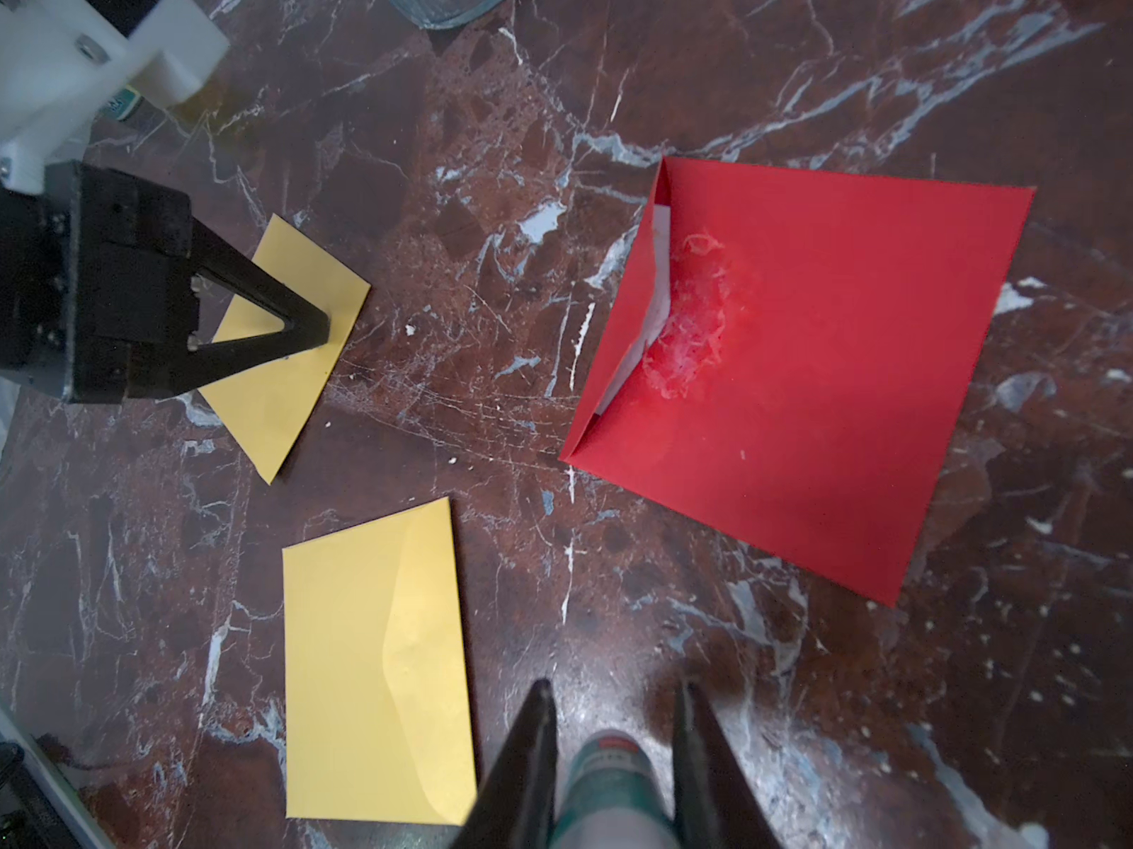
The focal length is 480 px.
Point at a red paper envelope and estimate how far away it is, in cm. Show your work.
Pixel: (776, 387)
Edge pixels: (726, 533), (848, 174)
Size in pixels = √((848 − 726)² + (533 − 174)²) = 379 px
True size ≈ 11.0 cm
Distance from the camera = focal length × true size ÷ size in pixels = 480 × 11.0 ÷ 379 = 13.9 cm
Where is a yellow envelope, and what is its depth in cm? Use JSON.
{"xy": [379, 717], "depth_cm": 19.3}
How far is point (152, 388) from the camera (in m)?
0.175
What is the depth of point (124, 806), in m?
0.267
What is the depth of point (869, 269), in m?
0.140
